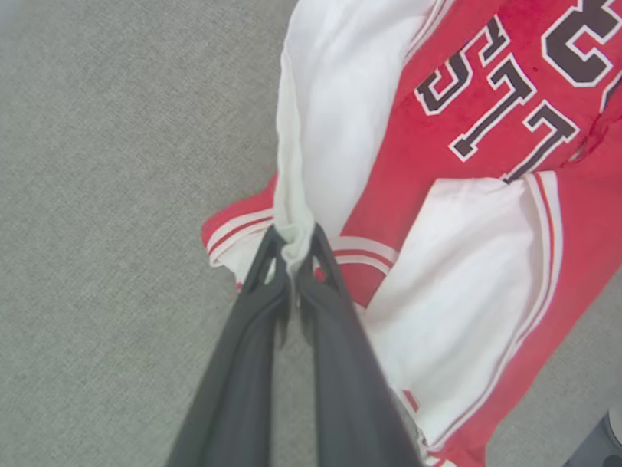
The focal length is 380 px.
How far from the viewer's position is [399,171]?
220 mm

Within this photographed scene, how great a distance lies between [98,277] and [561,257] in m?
0.27

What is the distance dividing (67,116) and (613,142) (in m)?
0.35

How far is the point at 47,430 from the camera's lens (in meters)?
0.24

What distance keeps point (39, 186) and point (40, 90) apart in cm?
7.3

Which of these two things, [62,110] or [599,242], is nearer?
[599,242]

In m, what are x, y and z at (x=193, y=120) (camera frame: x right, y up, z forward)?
(-0.076, 0.074, 0.240)

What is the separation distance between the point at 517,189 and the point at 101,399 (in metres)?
0.28

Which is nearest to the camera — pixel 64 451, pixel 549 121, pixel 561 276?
pixel 561 276

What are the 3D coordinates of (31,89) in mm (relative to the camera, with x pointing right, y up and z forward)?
(-204, 105, 264)

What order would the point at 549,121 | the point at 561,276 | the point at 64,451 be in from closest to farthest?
the point at 561,276, the point at 549,121, the point at 64,451

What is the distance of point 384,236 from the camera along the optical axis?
219 millimetres

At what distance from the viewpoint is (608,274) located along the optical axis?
0.20 metres

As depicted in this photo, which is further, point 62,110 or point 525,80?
point 62,110

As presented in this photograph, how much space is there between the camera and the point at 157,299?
0.24 meters

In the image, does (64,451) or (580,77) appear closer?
(580,77)

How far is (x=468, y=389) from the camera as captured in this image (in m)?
0.19

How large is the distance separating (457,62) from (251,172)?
0.14 m

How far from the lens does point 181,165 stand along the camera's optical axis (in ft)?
0.78

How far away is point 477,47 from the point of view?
0.22 metres

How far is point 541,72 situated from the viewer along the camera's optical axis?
21.3cm

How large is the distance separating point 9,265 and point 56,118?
0.348 feet

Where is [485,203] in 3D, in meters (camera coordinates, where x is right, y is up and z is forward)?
(0.095, 0.016, 0.201)
